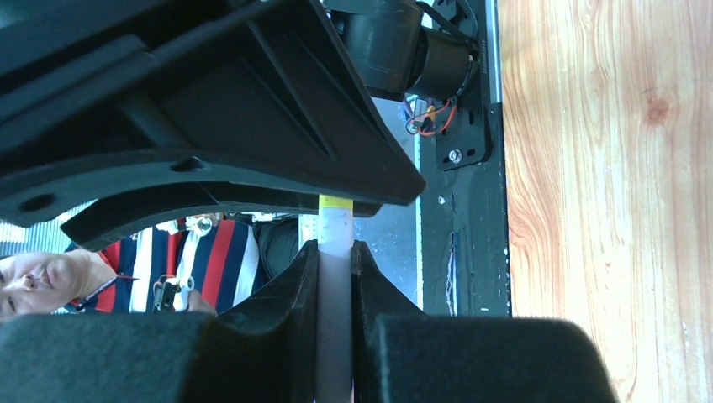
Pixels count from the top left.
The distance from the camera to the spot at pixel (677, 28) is 21.3 cm.
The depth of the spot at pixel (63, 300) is 72.3 cm.
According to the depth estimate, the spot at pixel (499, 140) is 32.8 cm from the camera.
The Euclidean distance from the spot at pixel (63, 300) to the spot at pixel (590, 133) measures 92.3 cm.
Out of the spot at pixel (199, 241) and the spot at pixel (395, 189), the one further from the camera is the spot at pixel (199, 241).
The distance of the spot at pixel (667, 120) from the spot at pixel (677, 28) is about 5.4 cm.
